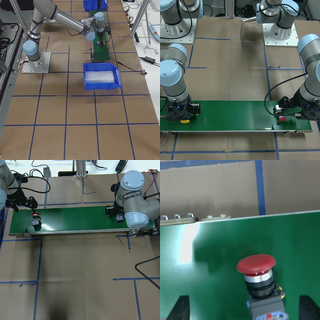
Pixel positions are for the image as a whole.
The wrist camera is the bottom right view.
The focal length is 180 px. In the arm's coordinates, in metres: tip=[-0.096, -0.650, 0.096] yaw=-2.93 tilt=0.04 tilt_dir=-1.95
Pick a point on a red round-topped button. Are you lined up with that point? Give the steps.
Red round-topped button: pixel (261, 283)
Spot straight below the gripper: (242, 282)
Error right in the picture ≈ 0.019 m
Error up in the picture ≈ 0.002 m
Picture right, in the arm's axes = (cos(yaw), sin(yaw)) = (cos(-2.93), sin(-2.93)) = (-0.978, -0.210)
Picture up, in the arm's axes = (-sin(yaw), cos(yaw)) = (0.210, -0.978)
Move = error right × picture right + error up × picture up = 0.019 × (-0.978, -0.210) + 0.002 × (0.210, -0.978) = (-0.018, -0.006) m
Goal = tip + move = (-0.096, -0.650) + (-0.018, -0.006) = (-0.114, -0.656) m
Length of the move = √((-0.018)² + (-0.006)²) = 0.019 m
Lined up (within 0.02 m)? 0.019 < 0.02, so yes
